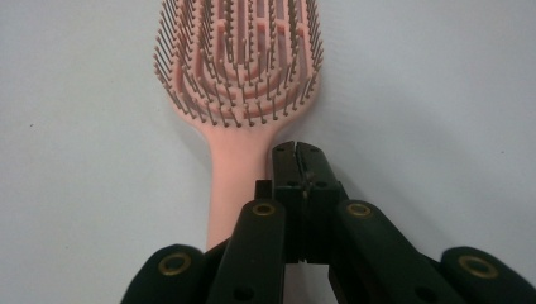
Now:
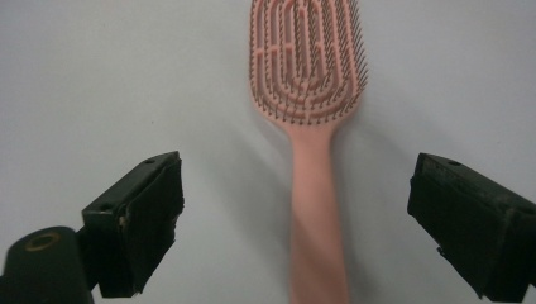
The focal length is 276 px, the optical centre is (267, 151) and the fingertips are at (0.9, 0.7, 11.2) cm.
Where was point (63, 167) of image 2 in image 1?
out of view
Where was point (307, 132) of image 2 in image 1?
[235, 137]
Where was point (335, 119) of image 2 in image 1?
[278, 119]
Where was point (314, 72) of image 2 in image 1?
[252, 56]
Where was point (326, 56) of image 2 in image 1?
[271, 36]
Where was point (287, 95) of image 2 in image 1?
[213, 86]
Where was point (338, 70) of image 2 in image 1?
[287, 53]
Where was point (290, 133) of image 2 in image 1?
[210, 139]
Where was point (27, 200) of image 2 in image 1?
out of view
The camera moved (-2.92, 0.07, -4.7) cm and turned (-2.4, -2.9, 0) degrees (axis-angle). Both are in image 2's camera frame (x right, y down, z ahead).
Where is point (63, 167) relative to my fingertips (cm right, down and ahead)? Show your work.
Same point in image 1: out of view, so can't triangulate
Depth by eye ≈ 17.6 cm
Right of the camera = (x - centre x) * depth / focal length = (63 - 267) * 17.6 / 276 = -13.0 cm
Down from the camera = (y - centre y) * depth / focal length = (167 - 151) * 17.6 / 276 = 1.0 cm
From the fingertips = (right, down, depth) - fingertips = (-13.0, 1.0, 17.6) - (0.9, 0.7, 11.2) = (-13.9, 0.3, 6.4) cm
Would closing now pinch that exact spot? no
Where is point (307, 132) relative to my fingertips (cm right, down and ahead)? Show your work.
Same point in image 1: (235, 137)
Lens distortion: small
With the camera's turn undone = (235, 137) rotated by (2.4, 2.9, 0) degrees = (249, 125)
Disparity in x = 249 - 307 = -58 px
Pixels from centre = 249 - 267 = -18 px
Depth = (focal length * move right - pixels from centre * move ahead) / disparity = (276 * (-2.92) - (-18) * (-4.7)) / (-58) = (-805.92 - 84.6) / (-58) = -890.52 / (-58) = 15.4 cm
Right of the camera = (x - centre x) * depth / focal length = (307 - 267) * 15.4 / 276 = 2.2 cm
Down from the camera = (y - centre y) * depth / focal length = (132 - 151) * 15.4 / 276 = -1.1 cm
From the fingertips = (right, down, depth) - fingertips = (2.2, -1.1, 15.4) - (0.9, 0.7, 11.2) = (1.3, -1.8, 4.2) cm
Would closing now pinch that exact spot? no
